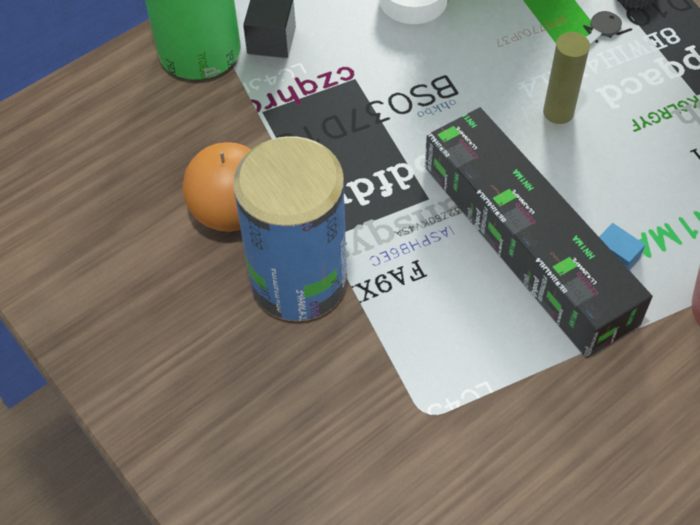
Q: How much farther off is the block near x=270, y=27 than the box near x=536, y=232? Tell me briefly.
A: Roughly 11.3cm farther from the camera.
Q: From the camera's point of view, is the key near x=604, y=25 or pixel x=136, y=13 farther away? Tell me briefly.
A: My answer is pixel x=136, y=13.
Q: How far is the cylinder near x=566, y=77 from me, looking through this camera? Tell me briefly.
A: 79.8cm from the camera.
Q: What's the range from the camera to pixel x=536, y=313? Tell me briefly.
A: Roughly 75.4cm.
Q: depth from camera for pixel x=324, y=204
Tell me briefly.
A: Depth: 65.7cm.
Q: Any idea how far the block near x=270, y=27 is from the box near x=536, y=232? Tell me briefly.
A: Roughly 26.9cm.
